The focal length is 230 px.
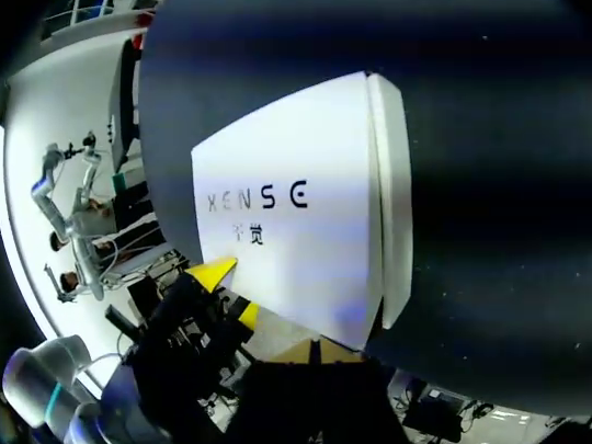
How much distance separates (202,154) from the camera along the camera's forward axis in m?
0.205

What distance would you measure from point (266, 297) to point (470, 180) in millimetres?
159

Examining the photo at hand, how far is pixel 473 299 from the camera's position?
11.3cm

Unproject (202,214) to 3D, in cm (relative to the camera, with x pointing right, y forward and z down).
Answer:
(-9.5, 21.9, -1.0)

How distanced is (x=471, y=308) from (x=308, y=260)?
0.391 feet

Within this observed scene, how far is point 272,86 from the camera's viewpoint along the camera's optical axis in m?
0.177

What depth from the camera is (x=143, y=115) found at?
488 millimetres

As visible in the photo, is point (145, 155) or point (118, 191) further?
point (118, 191)

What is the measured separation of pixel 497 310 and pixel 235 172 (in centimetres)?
21.4

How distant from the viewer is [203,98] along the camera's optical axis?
0.835 feet

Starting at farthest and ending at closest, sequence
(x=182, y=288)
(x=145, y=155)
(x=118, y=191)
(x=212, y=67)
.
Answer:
(x=118, y=191), (x=145, y=155), (x=212, y=67), (x=182, y=288)

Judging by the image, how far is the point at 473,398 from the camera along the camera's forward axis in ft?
0.387

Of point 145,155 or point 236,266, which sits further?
point 145,155

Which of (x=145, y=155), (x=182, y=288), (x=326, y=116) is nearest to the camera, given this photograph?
(x=326, y=116)

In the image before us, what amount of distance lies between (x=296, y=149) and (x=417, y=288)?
12.4 cm

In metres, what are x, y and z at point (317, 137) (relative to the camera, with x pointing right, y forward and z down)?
(0.010, 0.114, -0.044)

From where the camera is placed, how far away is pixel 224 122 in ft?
0.779

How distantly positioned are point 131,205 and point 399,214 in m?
2.821

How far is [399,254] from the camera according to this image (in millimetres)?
121

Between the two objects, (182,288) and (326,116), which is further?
(182,288)

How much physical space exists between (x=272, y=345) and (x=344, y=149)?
2.451 meters

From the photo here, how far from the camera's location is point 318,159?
11.6cm

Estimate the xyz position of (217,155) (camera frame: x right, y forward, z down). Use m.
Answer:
(-0.067, 0.183, -0.058)
